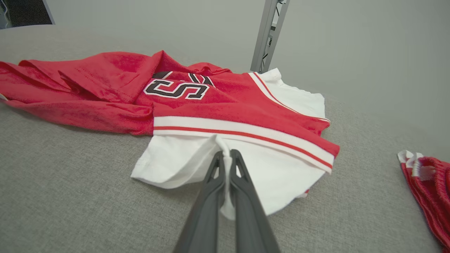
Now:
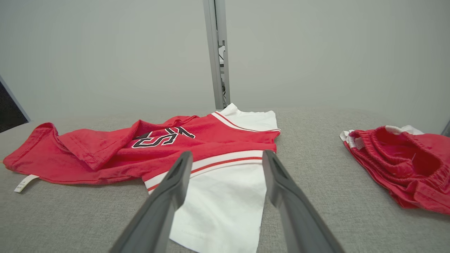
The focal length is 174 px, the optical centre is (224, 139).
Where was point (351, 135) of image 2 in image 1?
[421, 160]
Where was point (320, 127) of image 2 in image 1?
[376, 134]
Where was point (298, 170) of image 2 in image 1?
[339, 181]
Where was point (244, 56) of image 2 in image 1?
[306, 18]
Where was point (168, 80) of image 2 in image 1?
[207, 20]
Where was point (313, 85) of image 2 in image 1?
[370, 81]
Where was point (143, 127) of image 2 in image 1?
[164, 62]
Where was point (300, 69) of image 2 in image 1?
[365, 57]
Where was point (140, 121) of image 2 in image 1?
[162, 53]
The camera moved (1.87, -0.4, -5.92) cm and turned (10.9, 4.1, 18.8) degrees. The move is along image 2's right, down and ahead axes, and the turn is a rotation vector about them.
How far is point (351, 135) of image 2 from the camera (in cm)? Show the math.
In image 1: (421, 160)
Lens distortion: too large to triangulate
Depth ~ 25.5 cm
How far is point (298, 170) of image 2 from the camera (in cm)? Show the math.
In image 1: (339, 181)
Lens distortion: small
Corrected for the turn = (339, 181) rotated by (-10.9, -4.1, -18.8) degrees = (339, 176)
Shift in x = 339 - 298 = 41 px
Pixels from centre = 339 - 224 = 115 px
Depth = (focal length * move right - pixels from centre * move ahead) / shift = (174 * 1.87 - 115 * (-5.92)) / 41 = (325.38 - (-680.8)) / 41 = 1006.18 / 41 = 24.5 cm
